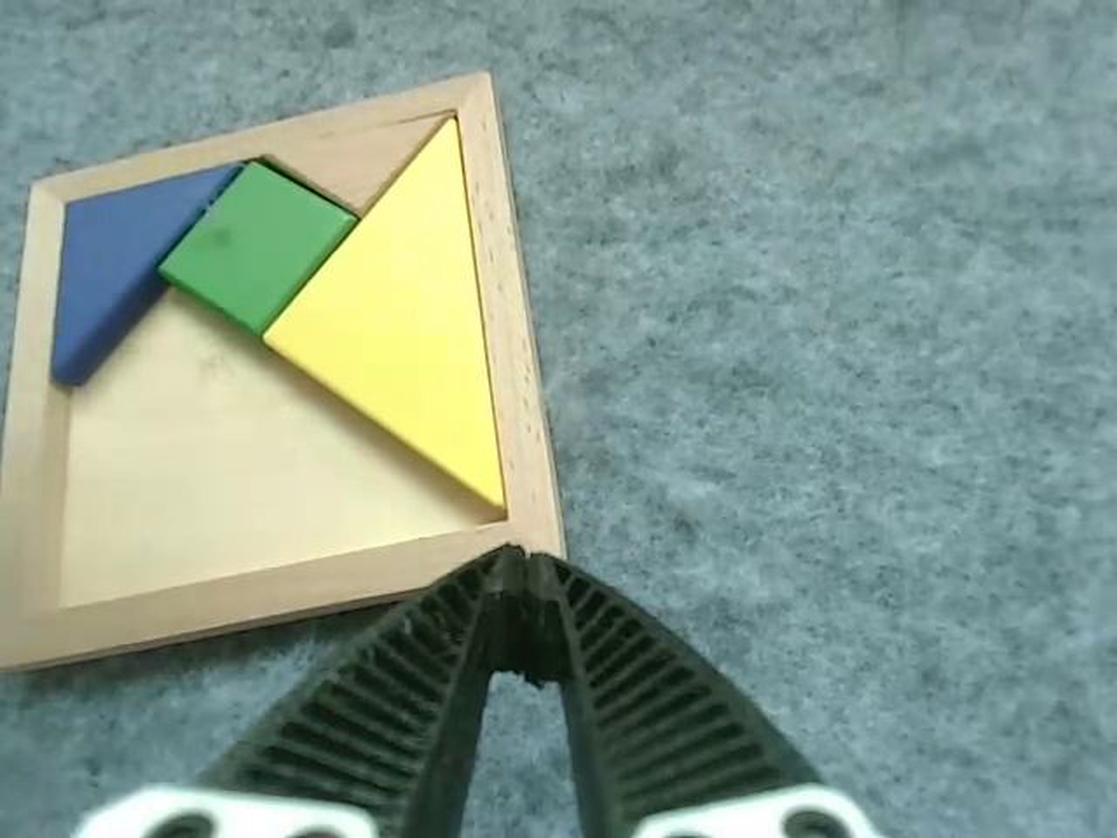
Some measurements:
If the yellow triangle at pixel (x=386, y=327) is handed over to where the dark blue triangle at pixel (x=117, y=236) sits, which way does it travel in the image, right or left?
[1] left [2] right
Answer:
[1] left
In a list sorted by increasing x-coordinate, would an object exactly at the image centre come before or after the yellow triangle at pixel (x=386, y=327)?
[1] before [2] after
Answer:
[2] after
